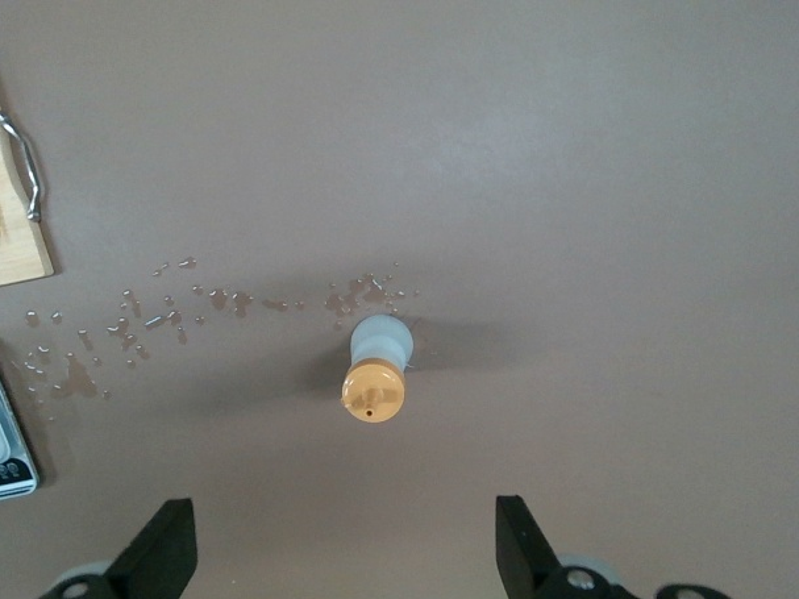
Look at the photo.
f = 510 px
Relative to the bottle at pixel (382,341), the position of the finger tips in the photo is lower.
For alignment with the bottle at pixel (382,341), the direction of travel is right.
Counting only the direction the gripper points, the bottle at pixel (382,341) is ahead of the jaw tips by 338 mm.
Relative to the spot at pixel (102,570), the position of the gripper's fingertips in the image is higher.
